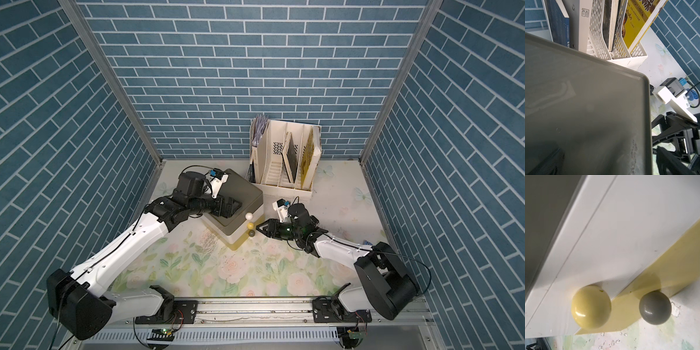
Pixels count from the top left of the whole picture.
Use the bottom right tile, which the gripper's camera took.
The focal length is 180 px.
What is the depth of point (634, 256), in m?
0.11
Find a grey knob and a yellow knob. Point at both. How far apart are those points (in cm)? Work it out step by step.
Grey knob: pixel (654, 307), depth ≈ 15.7 cm
Yellow knob: pixel (590, 306), depth ≈ 11.9 cm
Gap across the image ≈ 5.6 cm
Depth gap = 15.7 − 11.9 = 3.8 cm
Straight-line distance = √(gap across the image² + depth gap²) = √(5.6² + 3.8²) = 6.8 cm
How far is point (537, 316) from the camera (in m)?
0.15
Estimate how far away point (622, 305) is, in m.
0.17
